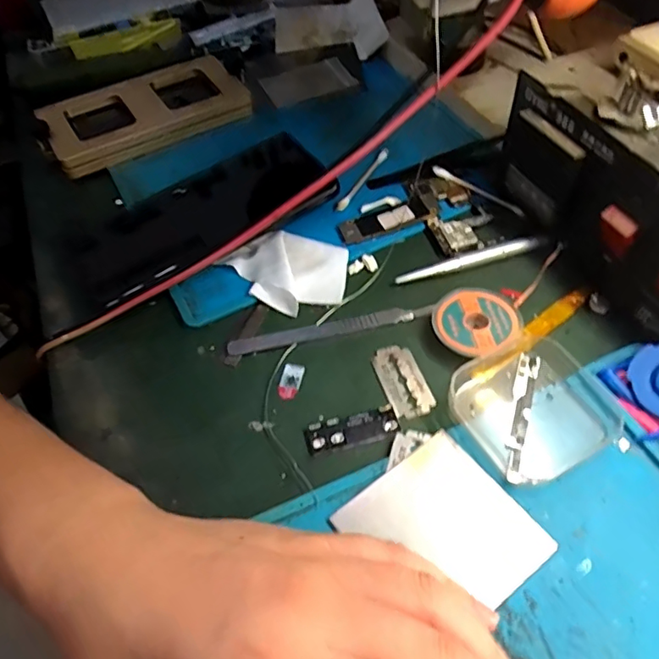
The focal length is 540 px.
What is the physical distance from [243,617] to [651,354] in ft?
0.704

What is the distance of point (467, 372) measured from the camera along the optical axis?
26.5 cm

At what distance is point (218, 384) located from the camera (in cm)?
28.1

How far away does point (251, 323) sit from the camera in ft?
1.001

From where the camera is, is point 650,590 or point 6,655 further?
point 6,655

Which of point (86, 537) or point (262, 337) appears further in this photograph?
point (262, 337)

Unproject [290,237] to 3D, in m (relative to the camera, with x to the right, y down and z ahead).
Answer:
(-0.025, -0.058, 0.341)

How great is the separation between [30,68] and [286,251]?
12.13 inches

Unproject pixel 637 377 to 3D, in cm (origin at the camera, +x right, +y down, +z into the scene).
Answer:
(14.6, 2.3, 25.8)

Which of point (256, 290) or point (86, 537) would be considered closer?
point (86, 537)

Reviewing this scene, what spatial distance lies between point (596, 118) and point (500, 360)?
0.406 ft

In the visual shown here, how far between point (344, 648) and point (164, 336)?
0.199 meters

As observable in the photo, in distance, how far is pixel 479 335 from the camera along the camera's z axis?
0.281 m

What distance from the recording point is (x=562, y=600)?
0.211 m

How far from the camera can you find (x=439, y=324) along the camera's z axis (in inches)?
11.25

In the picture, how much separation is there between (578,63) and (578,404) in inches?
7.16

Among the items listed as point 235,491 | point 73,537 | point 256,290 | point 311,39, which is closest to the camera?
point 73,537

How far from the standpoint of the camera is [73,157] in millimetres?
382

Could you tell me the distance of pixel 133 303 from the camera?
296 millimetres

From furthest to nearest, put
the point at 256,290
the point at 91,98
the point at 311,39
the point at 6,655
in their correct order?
the point at 6,655 > the point at 311,39 > the point at 91,98 > the point at 256,290

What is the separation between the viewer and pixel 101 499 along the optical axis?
209 mm

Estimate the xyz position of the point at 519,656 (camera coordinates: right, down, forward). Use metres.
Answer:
(0.070, 0.121, 0.201)

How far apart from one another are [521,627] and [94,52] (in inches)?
20.83
